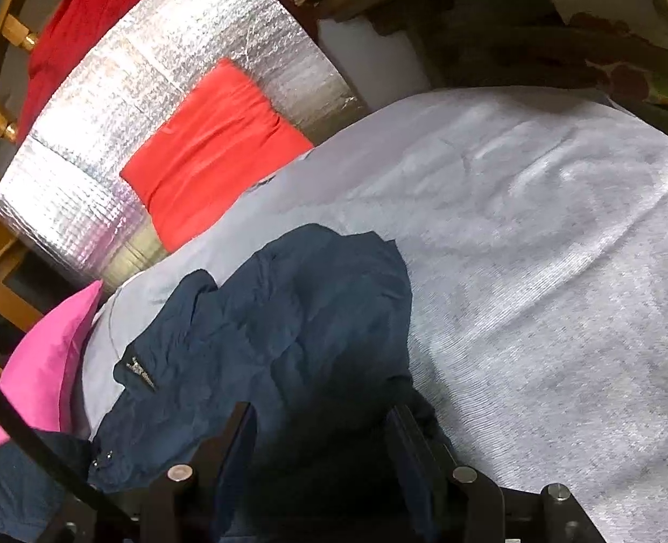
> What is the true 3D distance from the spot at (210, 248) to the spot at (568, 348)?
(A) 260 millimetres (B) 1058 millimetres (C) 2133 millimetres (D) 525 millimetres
D
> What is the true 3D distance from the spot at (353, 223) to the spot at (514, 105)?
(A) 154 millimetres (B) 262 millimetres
B
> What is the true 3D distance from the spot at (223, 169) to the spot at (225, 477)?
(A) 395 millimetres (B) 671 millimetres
B
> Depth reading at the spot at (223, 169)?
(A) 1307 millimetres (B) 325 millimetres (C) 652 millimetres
C
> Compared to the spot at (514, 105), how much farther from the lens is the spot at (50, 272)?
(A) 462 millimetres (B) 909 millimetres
A
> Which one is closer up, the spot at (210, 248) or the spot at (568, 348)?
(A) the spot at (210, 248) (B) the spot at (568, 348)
B
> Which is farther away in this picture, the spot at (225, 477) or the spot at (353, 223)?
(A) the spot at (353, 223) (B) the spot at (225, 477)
A
